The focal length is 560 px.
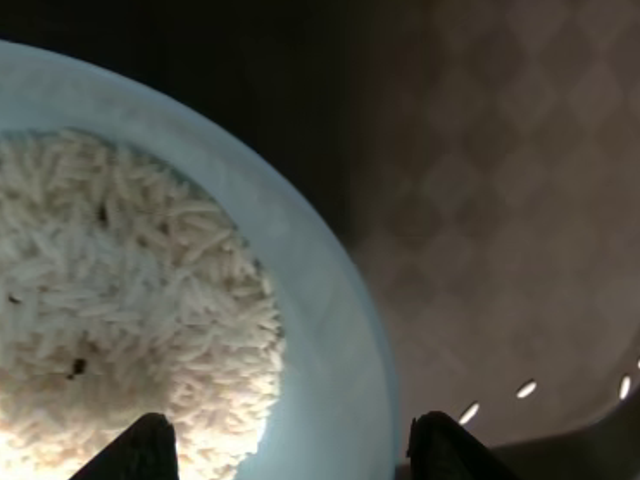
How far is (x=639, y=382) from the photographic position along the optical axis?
0.164 meters

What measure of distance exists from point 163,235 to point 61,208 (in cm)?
1.8

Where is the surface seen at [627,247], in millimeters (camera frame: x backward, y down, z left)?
(-148, 2, -79)

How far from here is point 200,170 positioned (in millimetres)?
96

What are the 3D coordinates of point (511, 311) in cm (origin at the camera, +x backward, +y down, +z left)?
(-14.4, 1.8, -4.8)

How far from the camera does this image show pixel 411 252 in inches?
5.17

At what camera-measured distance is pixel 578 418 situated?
6.36 inches

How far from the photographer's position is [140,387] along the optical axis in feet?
0.342

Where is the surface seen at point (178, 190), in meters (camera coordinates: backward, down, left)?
(-0.100, -0.009, 0.026)

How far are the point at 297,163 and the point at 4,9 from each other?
6.0 cm

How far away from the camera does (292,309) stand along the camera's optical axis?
0.351 feet

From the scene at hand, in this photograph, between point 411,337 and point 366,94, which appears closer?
point 366,94

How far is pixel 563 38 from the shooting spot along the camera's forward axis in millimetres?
126

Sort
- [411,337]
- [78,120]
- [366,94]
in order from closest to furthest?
[78,120] → [366,94] → [411,337]

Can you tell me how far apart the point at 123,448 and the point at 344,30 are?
86 millimetres

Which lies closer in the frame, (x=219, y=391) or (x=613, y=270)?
(x=219, y=391)

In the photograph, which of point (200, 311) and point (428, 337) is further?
point (428, 337)

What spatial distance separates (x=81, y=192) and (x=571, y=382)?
13.5 centimetres

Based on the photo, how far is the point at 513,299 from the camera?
0.470 ft

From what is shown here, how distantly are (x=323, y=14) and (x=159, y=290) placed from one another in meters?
0.062

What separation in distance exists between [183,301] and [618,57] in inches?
4.38

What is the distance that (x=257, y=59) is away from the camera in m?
0.109

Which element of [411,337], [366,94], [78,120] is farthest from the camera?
[411,337]
